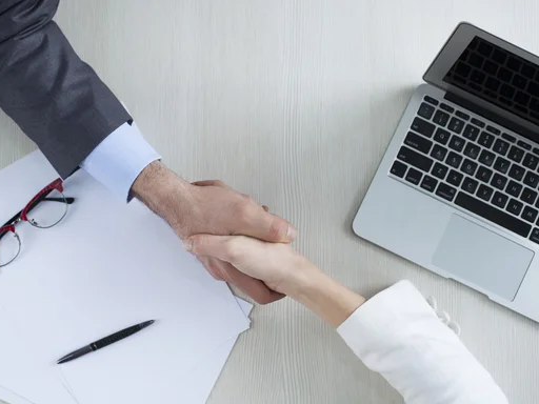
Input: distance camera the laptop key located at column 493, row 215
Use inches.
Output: ~40.3 inches.
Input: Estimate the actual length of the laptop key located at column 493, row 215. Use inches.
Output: ~4.1 inches.
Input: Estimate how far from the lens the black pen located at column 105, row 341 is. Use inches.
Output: ~40.1 inches.
